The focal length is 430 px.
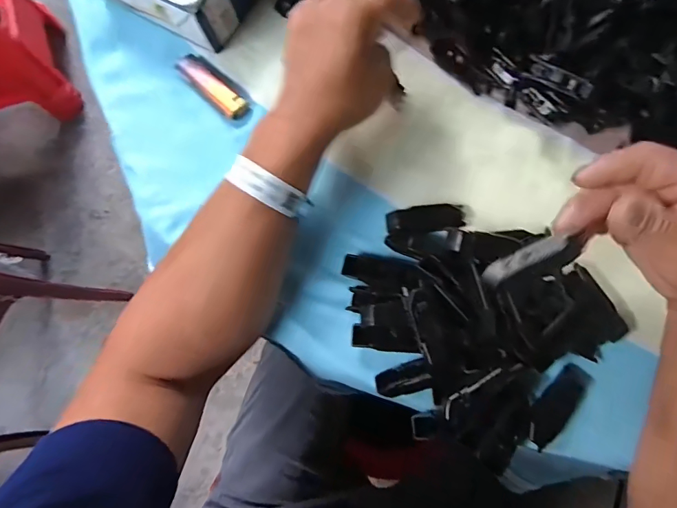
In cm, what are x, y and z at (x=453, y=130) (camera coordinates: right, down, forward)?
(10.7, -11.4, 38.8)

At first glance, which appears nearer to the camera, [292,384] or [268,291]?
[268,291]

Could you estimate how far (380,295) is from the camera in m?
0.349

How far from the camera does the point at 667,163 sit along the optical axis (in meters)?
0.231

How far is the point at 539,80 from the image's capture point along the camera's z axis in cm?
37.0

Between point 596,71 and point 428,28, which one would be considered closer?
point 596,71

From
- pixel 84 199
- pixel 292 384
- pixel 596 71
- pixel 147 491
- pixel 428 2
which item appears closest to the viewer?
pixel 147 491

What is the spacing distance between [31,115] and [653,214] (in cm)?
172.7

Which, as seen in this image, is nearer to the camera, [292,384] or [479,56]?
[479,56]

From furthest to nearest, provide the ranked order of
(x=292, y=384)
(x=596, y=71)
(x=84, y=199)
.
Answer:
(x=84, y=199)
(x=292, y=384)
(x=596, y=71)

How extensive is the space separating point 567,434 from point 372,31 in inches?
13.21

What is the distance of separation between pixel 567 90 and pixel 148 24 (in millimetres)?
409

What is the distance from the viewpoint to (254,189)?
0.998 feet

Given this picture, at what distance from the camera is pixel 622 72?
1.166 feet

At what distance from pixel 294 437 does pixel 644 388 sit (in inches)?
16.29

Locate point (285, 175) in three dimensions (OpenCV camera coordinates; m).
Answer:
(-0.037, -0.056, 0.310)

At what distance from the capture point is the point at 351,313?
354mm

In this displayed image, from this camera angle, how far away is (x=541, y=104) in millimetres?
361

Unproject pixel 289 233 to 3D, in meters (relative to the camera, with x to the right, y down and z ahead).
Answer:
(-0.037, -0.016, 0.337)

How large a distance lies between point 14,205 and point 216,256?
1528mm

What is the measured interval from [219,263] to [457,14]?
0.308m

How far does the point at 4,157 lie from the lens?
1.458 meters

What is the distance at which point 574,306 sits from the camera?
0.321 metres
